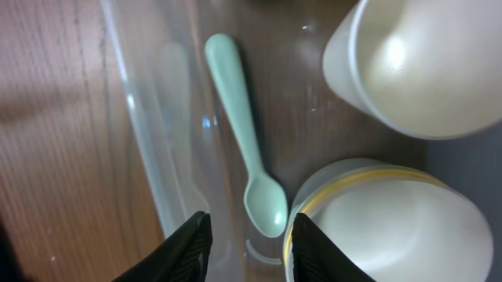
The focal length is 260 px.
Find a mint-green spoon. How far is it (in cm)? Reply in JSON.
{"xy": [244, 134], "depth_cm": 19.4}
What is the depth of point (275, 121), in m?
0.20
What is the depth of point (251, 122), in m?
0.19
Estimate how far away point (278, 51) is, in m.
0.18
